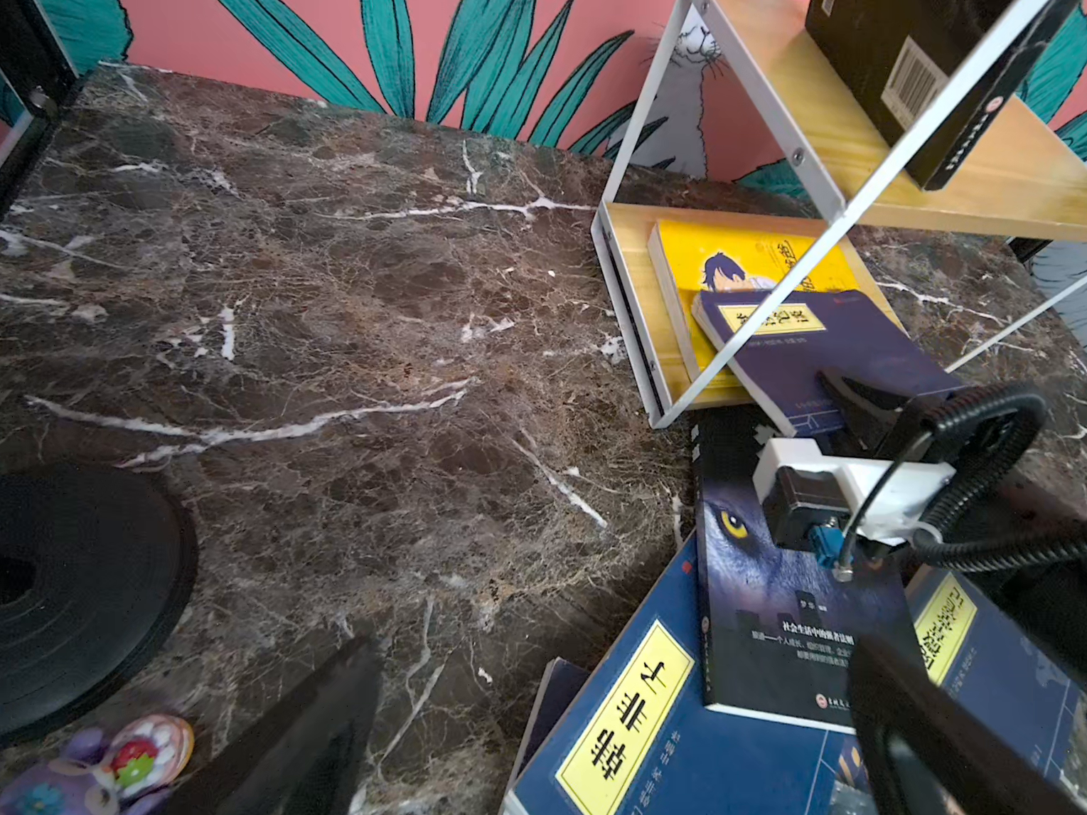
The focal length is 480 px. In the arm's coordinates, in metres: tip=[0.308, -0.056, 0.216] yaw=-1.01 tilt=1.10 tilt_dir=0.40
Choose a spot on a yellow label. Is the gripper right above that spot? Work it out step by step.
Yellow label: pixel (606, 754)
Going straight down, the gripper lands at: (491, 716)
Error right in the image ≈ 0.050 m
Error up in the image ≈ -0.016 m
Image right, in the arm's axes = (cos(yaw), sin(yaw)) = (cos(-1.01), sin(-1.01)) = (0.532, -0.847)
Image up, in the arm's axes = (-sin(yaw), cos(yaw)) = (0.847, 0.532)
Move = error right × image right + error up × image up = 0.050 × (0.532, -0.847) + (-0.016) × (0.847, 0.532) = (0.013, -0.051) m
Target = tip + move = (0.308, -0.056) + (0.013, -0.051) = (0.321, -0.107) m
Distance to move = √(0.013² + (-0.051)²) = 0.053 m
Lined up (within 0.02 m)? 0.053 ≥ 0.02, so no
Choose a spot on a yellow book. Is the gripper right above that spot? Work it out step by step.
Yellow book: pixel (702, 257)
Going straight down, the gripper lands at: (491, 716)
Error right in the image ≈ 0.129 m
Error up in the image ≈ 0.304 m
Image right, in the arm's axes = (cos(yaw), sin(yaw)) = (cos(-1.01), sin(-1.01)) = (0.532, -0.847)
Image up, in the arm's axes = (-sin(yaw), cos(yaw)) = (0.847, 0.532)
Move = error right × image right + error up × image up = 0.129 × (0.532, -0.847) + 0.304 × (0.847, 0.532) = (0.326, 0.052) m
Target = tip + move = (0.308, -0.056) + (0.326, 0.052) = (0.634, -0.004) m
Distance to move = √(0.326² + 0.052²) = 0.330 m
Lined up (within 0.02 m)? 0.330 ≥ 0.02, so no
